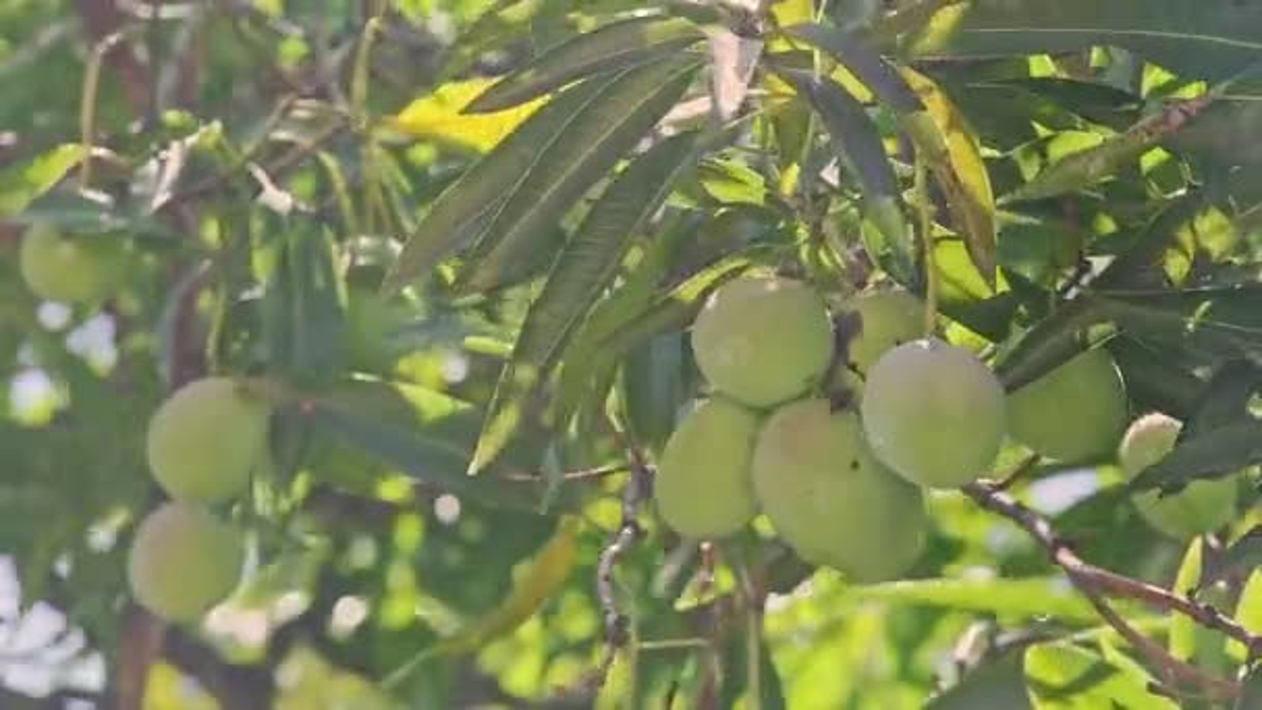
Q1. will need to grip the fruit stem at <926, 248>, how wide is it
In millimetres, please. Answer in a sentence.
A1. The fruit stem at <926, 248> is roughly 4 millimetres across.

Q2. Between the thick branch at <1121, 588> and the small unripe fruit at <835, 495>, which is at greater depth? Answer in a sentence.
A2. Seen from the camera, of the thick branch at <1121, 588> and the small unripe fruit at <835, 495> the further one is the thick branch.

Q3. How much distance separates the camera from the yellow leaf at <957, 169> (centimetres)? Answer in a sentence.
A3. From the lens, the yellow leaf at <957, 169> is about 142.7 centimetres away.

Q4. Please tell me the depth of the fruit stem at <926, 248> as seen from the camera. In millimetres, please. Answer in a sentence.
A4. The fruit stem at <926, 248> appears at a camera distance of 1469 millimetres.

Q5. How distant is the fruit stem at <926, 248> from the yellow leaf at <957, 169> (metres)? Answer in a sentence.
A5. The straight-line distance between the yellow leaf at <957, 169> and the fruit stem at <926, 248> is 0.051 metres.

